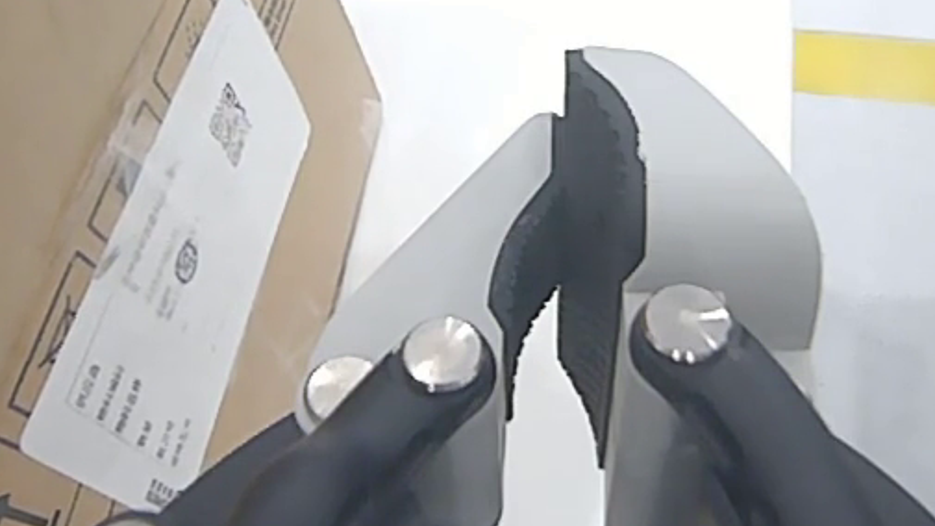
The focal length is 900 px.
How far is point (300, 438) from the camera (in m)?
0.08
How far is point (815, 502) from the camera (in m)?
0.07
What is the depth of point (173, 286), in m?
0.23
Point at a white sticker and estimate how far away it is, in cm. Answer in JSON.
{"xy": [126, 408], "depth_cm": 20.9}
